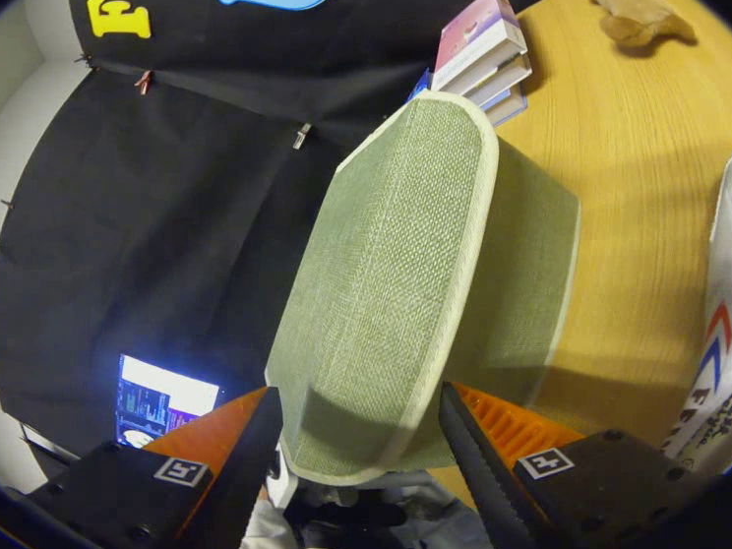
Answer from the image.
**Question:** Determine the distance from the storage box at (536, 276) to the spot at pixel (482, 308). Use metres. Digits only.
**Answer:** 0.059

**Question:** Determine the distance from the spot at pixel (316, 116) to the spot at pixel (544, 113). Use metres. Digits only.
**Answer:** 0.838

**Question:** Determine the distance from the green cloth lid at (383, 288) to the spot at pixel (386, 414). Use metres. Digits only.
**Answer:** 0.066

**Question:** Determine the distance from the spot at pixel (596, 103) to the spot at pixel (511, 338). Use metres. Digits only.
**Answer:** 0.281

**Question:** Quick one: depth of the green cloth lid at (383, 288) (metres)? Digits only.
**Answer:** 0.144

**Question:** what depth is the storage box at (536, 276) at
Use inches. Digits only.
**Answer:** 8.2

